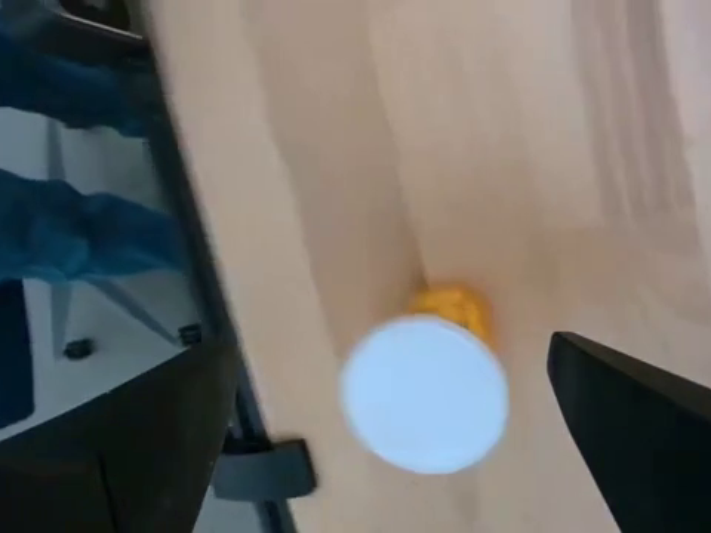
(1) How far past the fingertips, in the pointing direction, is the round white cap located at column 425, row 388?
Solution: Estimated 1.7 centimetres.
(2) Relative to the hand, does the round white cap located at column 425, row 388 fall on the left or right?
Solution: That's right.
